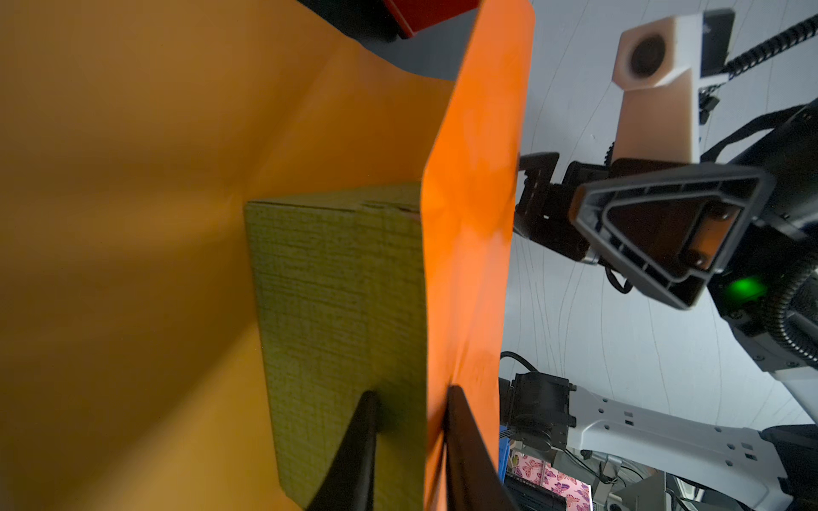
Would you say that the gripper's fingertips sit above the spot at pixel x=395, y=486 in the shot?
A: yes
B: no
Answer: A
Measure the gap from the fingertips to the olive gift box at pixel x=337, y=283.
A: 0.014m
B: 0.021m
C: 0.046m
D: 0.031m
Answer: C
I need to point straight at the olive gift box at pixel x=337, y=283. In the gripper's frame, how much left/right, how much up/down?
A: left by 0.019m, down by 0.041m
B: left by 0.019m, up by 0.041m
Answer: B
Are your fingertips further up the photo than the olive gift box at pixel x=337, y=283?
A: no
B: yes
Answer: A
